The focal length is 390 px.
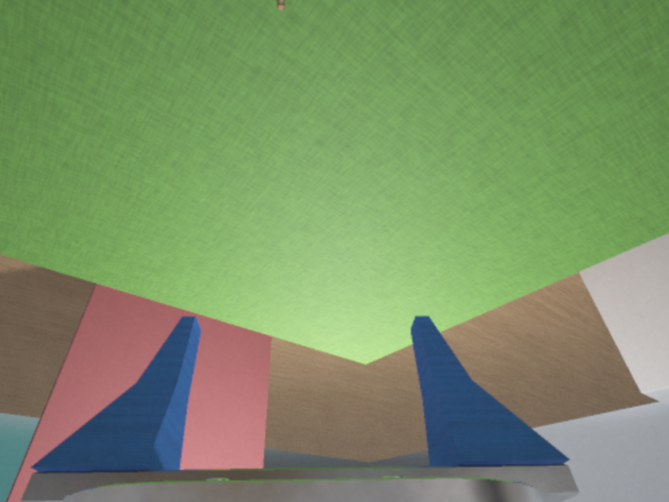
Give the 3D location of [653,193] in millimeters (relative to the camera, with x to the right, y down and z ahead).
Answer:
(403, -75, 506)

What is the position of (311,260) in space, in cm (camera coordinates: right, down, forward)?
(-3.6, 1.3, 59.8)

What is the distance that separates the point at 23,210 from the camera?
48.5 centimetres

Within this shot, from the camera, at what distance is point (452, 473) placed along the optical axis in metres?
0.089

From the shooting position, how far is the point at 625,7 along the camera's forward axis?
322mm

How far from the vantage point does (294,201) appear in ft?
1.613

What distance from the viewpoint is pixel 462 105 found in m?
0.390

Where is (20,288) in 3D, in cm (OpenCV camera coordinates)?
(-147.6, 17.3, 177.4)

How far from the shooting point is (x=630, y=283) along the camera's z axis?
1582 mm

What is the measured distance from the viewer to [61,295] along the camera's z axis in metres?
1.835

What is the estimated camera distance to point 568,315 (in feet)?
7.141

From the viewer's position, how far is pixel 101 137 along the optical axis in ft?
1.316

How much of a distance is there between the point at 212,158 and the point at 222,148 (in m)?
0.020

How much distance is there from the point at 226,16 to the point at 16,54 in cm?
19.5

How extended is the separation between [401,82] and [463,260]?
331 millimetres
